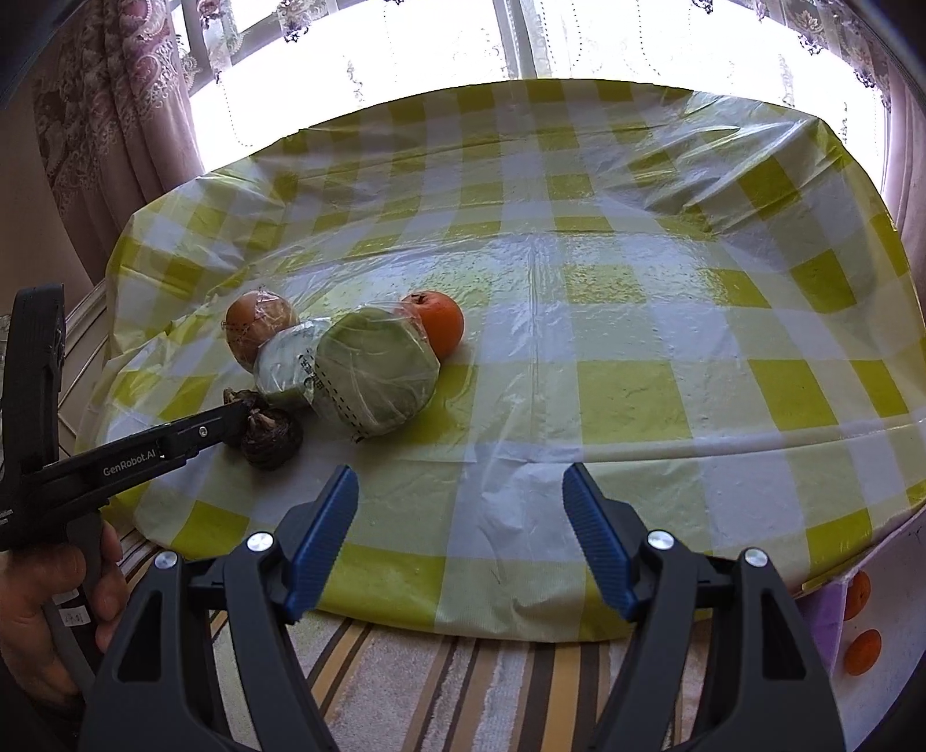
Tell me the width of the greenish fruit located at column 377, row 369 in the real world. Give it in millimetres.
64 mm
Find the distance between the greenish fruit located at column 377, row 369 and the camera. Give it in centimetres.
About 16.9 cm from the camera.
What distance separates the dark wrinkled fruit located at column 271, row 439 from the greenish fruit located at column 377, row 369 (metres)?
My estimate is 0.073 m.
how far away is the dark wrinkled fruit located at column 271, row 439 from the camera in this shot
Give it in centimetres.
Maybe 17.2 cm.
